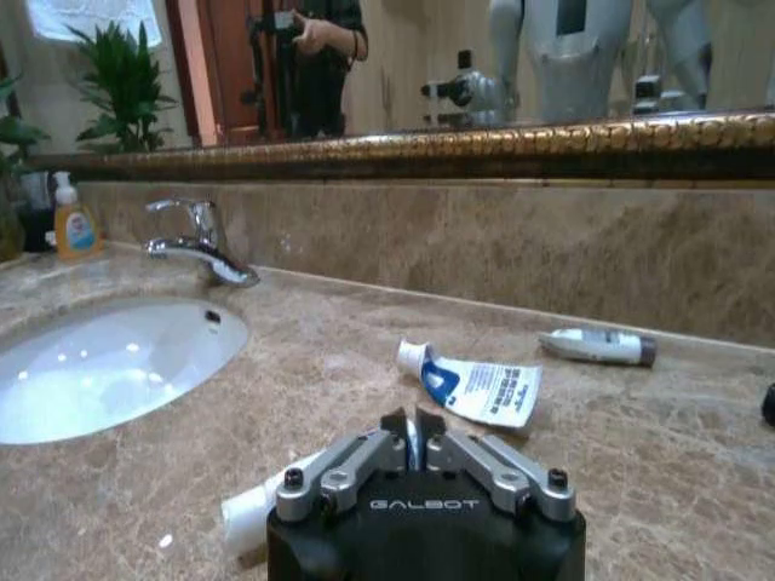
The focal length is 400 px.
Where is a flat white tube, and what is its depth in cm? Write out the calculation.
Location: (472, 385)
Endpoints: (416, 377), (535, 400)
Span in the image = sqrt((535 - 416)**2 + (400 - 377)**2) = 121 px
Physical span ~ 11.7 cm
Depth = focal length * physical span / span in the image = 400 * 11.7 / 121 = 38.7 cm
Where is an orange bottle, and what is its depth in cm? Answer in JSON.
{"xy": [75, 225], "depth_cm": 99.6}
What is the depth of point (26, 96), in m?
1.30
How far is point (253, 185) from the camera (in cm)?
74.7
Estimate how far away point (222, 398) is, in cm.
41.9
